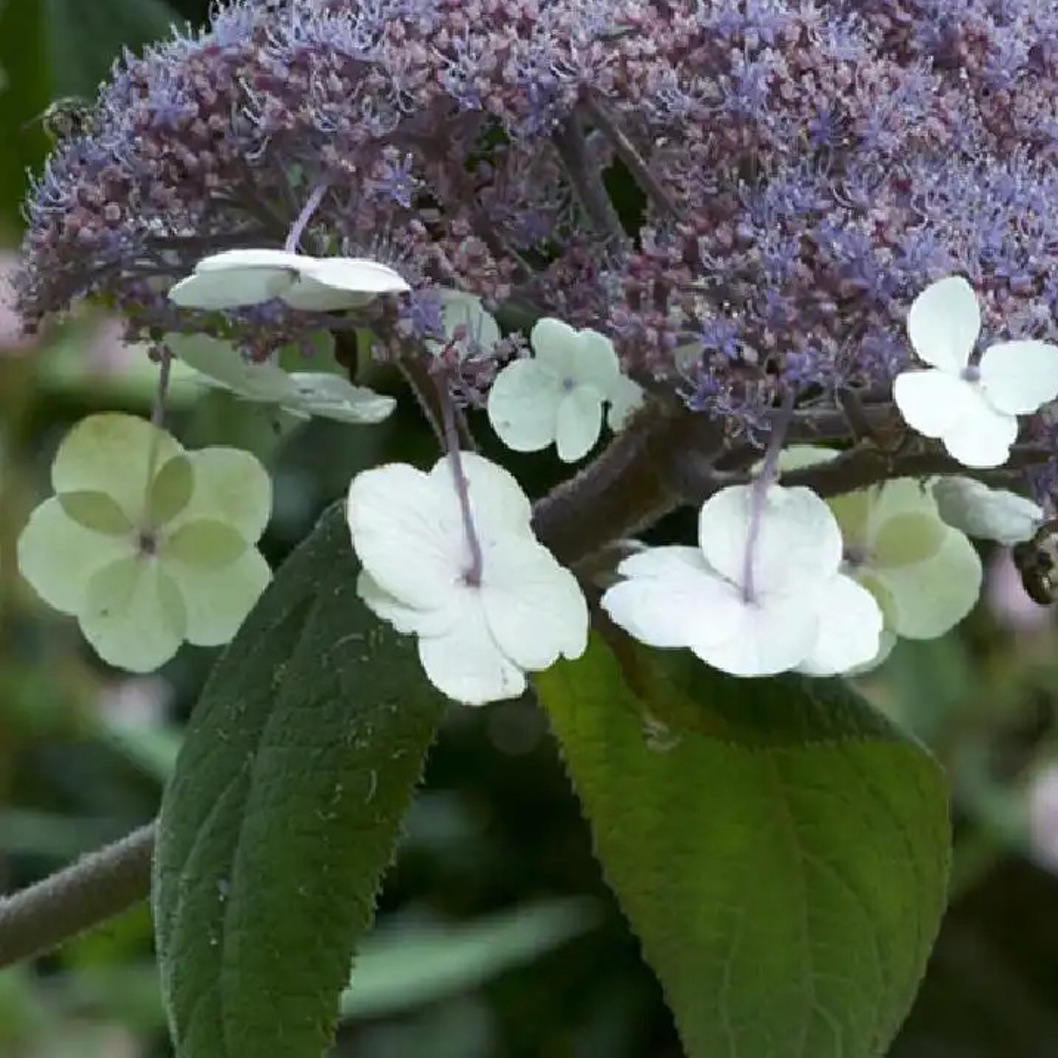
- Tell me how wide the pale green sterile floret at <147, 540> is. (Unit: cm)
- I'd estimate 2.9 cm.
- I need to know which is nearer the camera, the pale green sterile floret at <147, 540> or the white sterile floret at <752, 588>.
- The closer one is the white sterile floret.
- narrower than 1 cm, the white sterile floret at <752, 588>?
- No
- From this photo, how wide is the hairy stem at <627, 483>? (Unit: cm)
- I'd estimate 1.0 cm.
